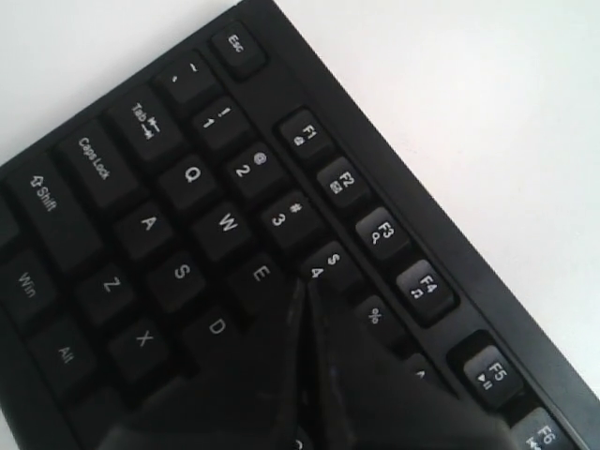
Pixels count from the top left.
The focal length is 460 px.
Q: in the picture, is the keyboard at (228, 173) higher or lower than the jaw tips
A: Higher.
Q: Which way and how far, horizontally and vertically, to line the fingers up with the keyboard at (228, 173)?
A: Left 0.9 inches; up 1.3 inches.
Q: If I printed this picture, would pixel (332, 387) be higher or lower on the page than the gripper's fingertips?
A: Lower.
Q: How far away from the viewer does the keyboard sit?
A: 5.6 inches.
